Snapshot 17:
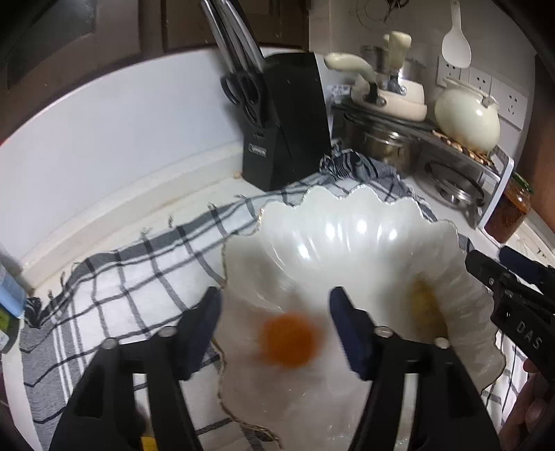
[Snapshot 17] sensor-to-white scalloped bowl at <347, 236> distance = 244 millimetres
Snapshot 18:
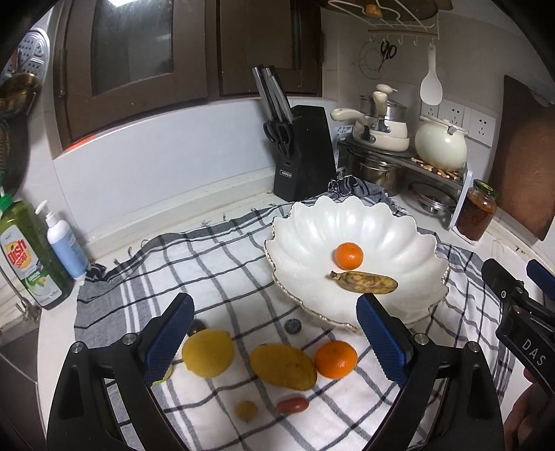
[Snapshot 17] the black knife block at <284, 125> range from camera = 277 millimetres
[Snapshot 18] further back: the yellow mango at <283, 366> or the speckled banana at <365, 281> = the speckled banana
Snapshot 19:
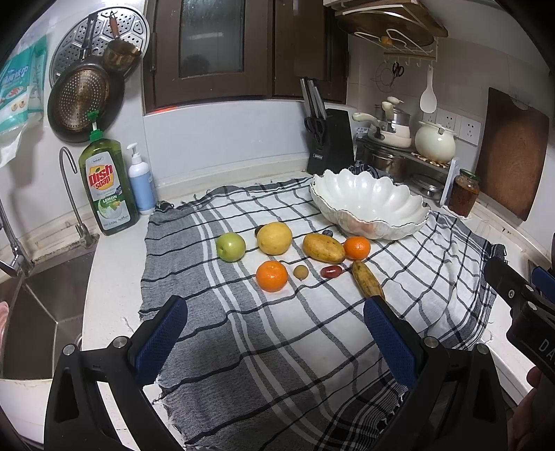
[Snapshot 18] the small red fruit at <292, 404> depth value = 170 millimetres
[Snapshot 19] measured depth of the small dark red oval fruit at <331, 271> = 319 millimetres
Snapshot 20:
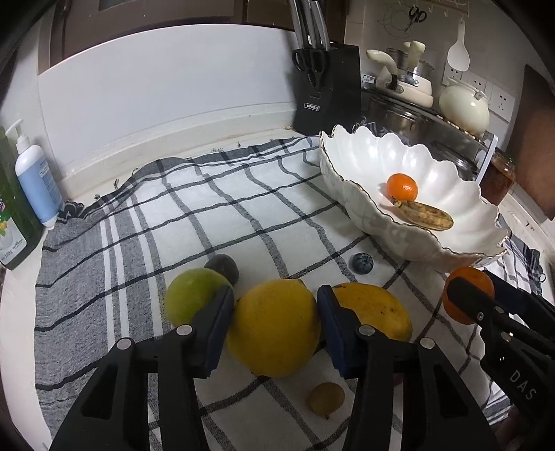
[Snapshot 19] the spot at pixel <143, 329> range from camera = 68 millimetres
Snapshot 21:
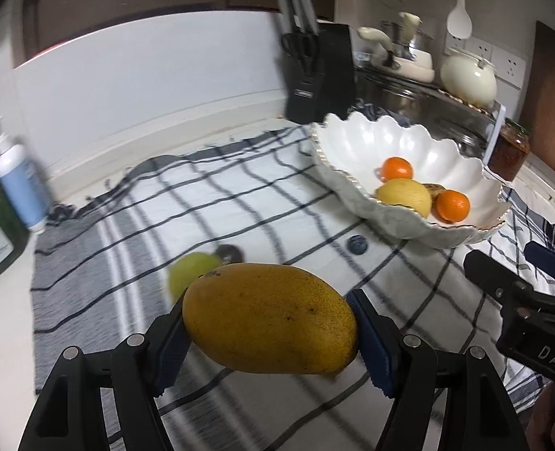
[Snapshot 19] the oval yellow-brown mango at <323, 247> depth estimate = 341 millimetres
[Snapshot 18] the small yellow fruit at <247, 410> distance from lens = 164 millimetres
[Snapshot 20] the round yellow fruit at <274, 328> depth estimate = 96 millimetres
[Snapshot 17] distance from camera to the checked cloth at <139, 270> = 237 millimetres
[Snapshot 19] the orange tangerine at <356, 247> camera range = 342 millimetres
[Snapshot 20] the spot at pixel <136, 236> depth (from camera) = 200 millimetres
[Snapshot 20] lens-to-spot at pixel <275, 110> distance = 426 millimetres
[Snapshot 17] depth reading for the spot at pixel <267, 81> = 218 millimetres
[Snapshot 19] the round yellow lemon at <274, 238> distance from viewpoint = 346 millimetres
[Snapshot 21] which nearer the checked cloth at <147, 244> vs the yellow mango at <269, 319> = the yellow mango
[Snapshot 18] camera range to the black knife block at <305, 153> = 450 millimetres
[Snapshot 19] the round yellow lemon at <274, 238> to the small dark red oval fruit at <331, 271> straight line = 104 millimetres
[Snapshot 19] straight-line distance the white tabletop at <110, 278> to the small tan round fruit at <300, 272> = 346 millimetres
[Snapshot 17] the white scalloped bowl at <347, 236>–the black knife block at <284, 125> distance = 178 millimetres
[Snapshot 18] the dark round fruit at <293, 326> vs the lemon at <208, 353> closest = the lemon
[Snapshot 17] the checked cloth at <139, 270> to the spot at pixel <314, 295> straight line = 219 millimetres
